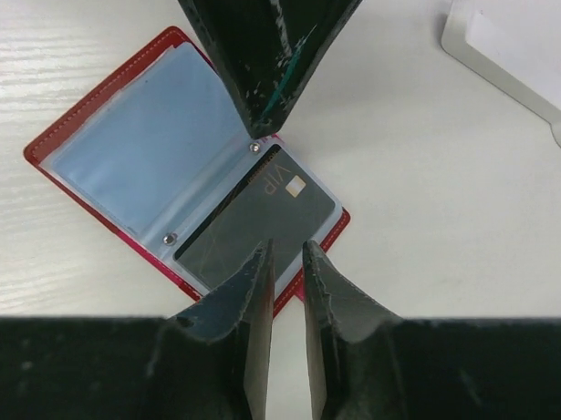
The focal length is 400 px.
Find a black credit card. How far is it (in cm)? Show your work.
Pixel: (275, 206)
Endpoints: (206, 286), (307, 176)
Apparent size = sqrt((307 - 206)^2 + (286 - 176)^2) = 149 px
True size: about 8.4 cm
Distance from the camera = focal length * true size / apparent size = 400 * 8.4 / 149 = 22.6 cm
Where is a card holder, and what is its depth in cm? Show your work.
Pixel: (150, 153)
Endpoints: (97, 87), (290, 296)
Apparent size = sqrt((290 - 97)^2 + (296 - 87)^2) = 284 px
True size: about 15.4 cm
Distance from the camera = focal length * true size / apparent size = 400 * 15.4 / 284 = 21.7 cm
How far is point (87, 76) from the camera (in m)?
0.199
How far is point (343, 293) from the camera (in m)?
0.092
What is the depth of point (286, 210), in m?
0.229
